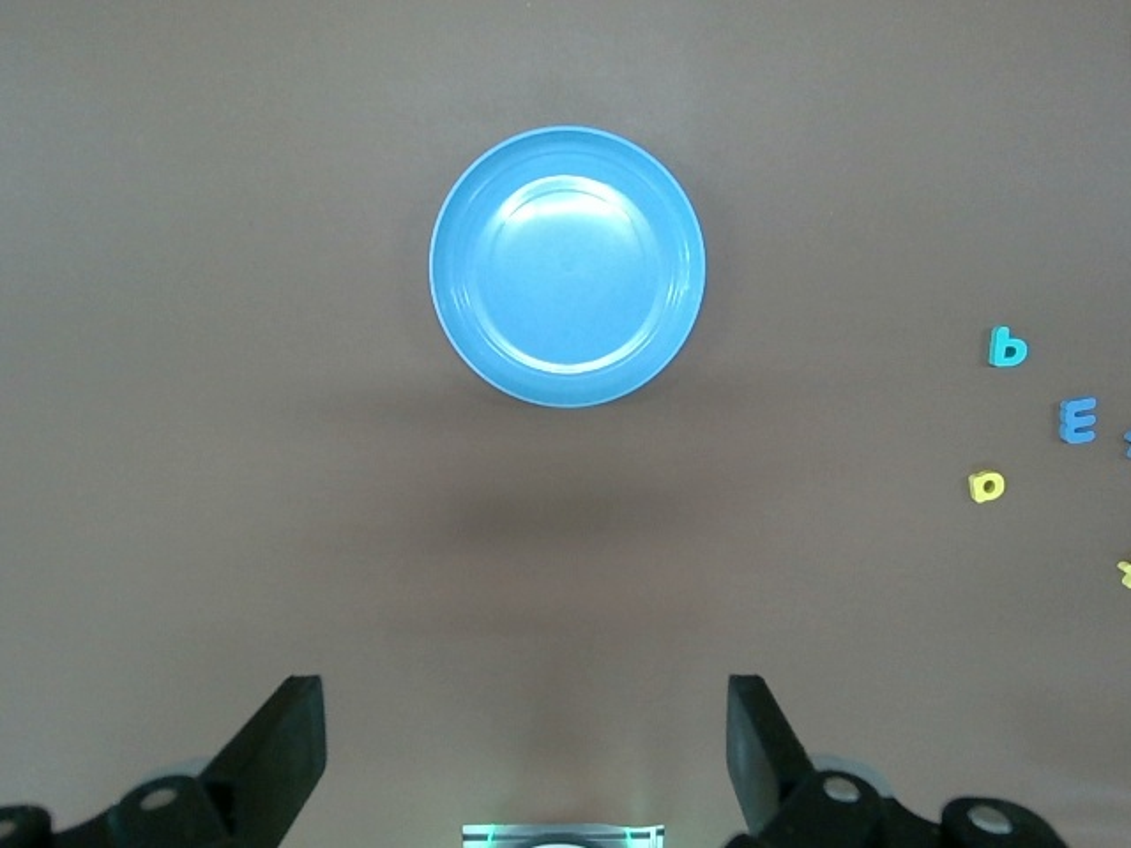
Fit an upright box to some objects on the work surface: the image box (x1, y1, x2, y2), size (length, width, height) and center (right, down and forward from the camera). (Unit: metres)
- blue plate: [429, 127, 705, 408]; [0.192, 0.191, 0.018]; [0.002, -0.111, 0.504] m

